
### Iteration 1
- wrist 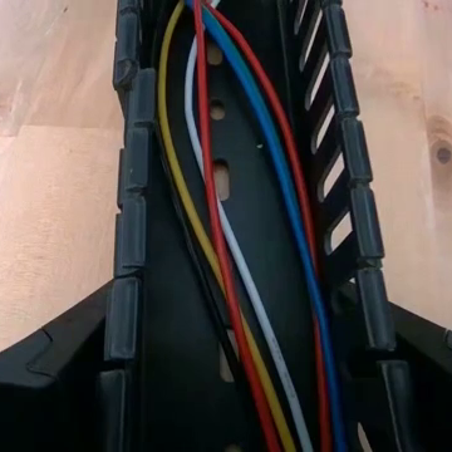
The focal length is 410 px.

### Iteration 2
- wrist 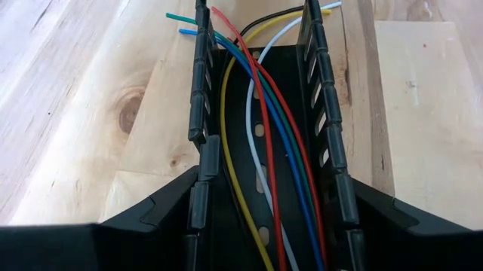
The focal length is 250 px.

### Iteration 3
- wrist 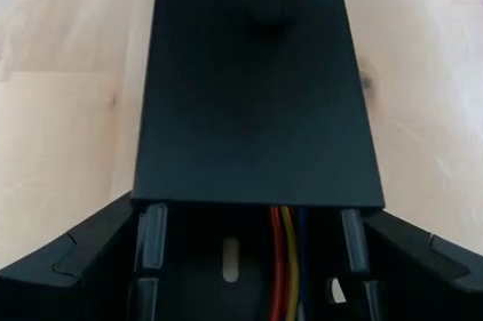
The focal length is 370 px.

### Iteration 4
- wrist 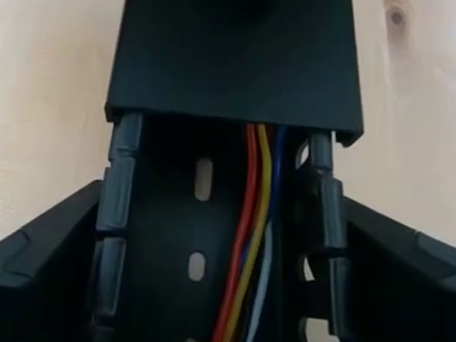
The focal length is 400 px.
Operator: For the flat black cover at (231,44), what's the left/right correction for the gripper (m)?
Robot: right: 0.002 meters
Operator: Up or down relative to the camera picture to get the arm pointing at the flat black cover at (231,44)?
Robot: up
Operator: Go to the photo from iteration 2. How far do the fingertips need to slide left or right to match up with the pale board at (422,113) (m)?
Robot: right: 0.079 meters
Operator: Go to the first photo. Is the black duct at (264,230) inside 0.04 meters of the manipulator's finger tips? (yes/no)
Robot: yes
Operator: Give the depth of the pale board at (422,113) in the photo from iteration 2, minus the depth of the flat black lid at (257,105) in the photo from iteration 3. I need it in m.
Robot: 0.037 meters
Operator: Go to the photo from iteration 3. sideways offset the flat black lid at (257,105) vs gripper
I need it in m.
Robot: right: 0.001 meters
